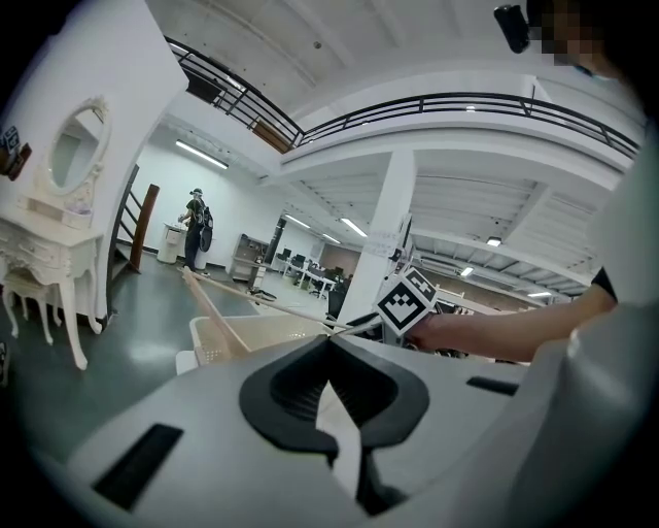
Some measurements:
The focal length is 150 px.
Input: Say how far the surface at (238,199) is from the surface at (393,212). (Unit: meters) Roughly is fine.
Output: ~3.67m
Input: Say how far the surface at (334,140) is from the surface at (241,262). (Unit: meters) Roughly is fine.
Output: ~3.57m
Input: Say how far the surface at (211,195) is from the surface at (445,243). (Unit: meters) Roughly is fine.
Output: ~4.22m
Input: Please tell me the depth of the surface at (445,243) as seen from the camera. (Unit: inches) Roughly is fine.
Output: ~44in
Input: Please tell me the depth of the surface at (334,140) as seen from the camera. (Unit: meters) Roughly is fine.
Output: ~1.78m
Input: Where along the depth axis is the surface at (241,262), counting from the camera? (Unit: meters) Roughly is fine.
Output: ~3.85m
